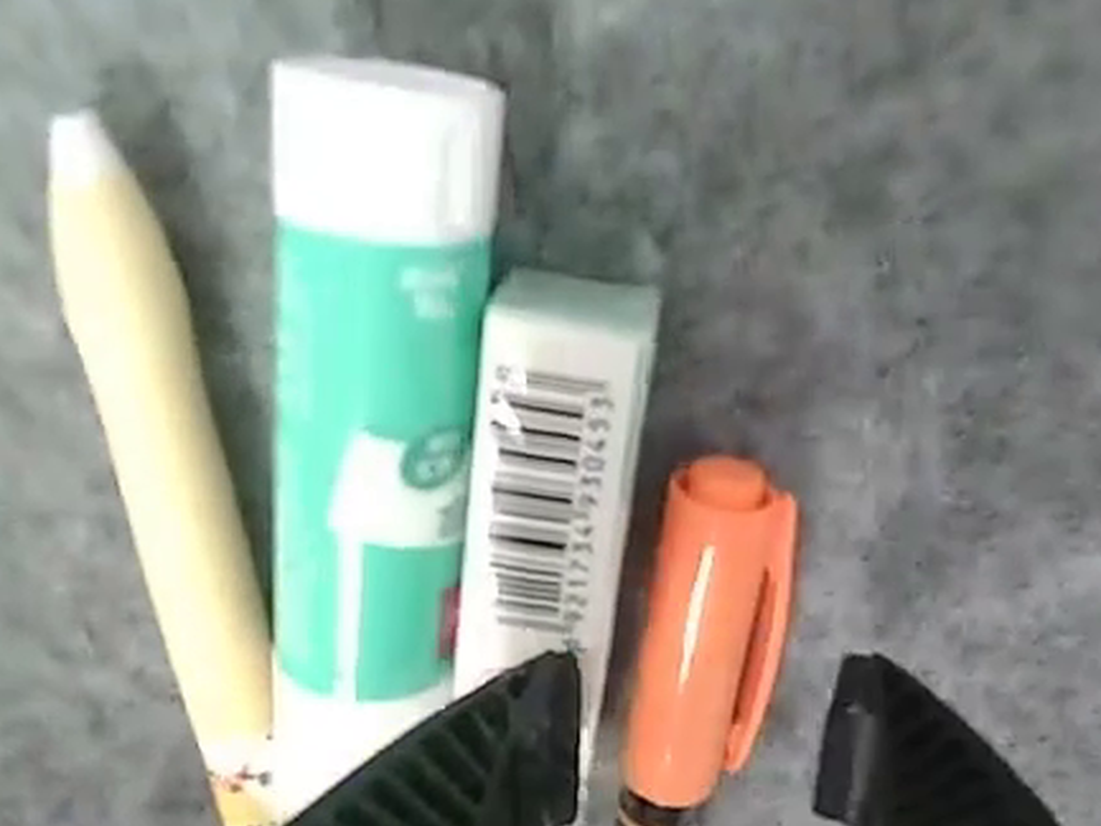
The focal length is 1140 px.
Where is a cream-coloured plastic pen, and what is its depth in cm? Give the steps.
Location: (125, 303)
Opposite edges: (67, 114), (269, 778)
Span in pixels = √((269 − 67)² + (778 − 114)²) = 694 px
Physical span ≈ 7.8 cm
Distance from the camera = focal length × physical span / span in pixels = 1140 × 7.8 / 694 = 12.8 cm
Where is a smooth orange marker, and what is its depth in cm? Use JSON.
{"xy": [725, 570], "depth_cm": 12.4}
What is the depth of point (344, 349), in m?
0.111
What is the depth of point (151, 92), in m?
0.114
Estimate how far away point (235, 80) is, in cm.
11.4
